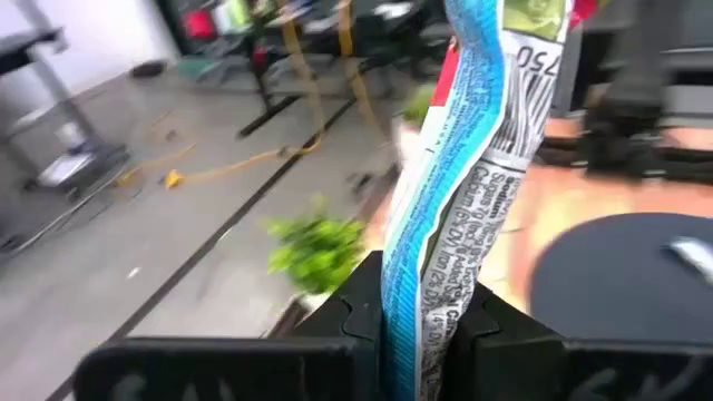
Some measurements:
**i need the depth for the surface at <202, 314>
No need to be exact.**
approximately 159 cm

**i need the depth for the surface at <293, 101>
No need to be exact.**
approximately 322 cm

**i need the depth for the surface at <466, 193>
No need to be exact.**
approximately 6 cm

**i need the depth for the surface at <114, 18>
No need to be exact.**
approximately 363 cm

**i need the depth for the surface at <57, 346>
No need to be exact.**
approximately 157 cm

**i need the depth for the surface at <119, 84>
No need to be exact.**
approximately 422 cm

